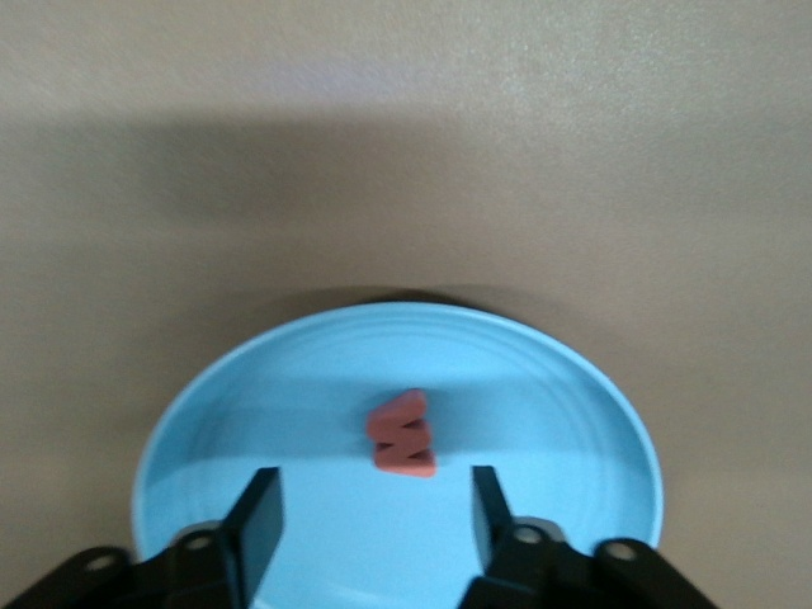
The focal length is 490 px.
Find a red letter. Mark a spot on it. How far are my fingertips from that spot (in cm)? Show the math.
Where the fingertips would meet: at (376, 485), depth ≈ 16.4 cm
Red letter: at (402, 433), depth ≈ 18.4 cm
Ahead = object depth - fingertip depth = 18.4 - 16.4 = 2.0 cm
Right of the fingertips ≈ 0.9 cm
Down from the fingertips ≈ -1.2 cm
Distance = sqrt(ahead^2 + right^2 + down^2) = sqrt(2.0^2 + 0.9^2 + (-1.2)^2) = 2.5 cm
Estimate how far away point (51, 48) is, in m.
0.147
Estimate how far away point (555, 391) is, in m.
0.179
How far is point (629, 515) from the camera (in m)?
0.192
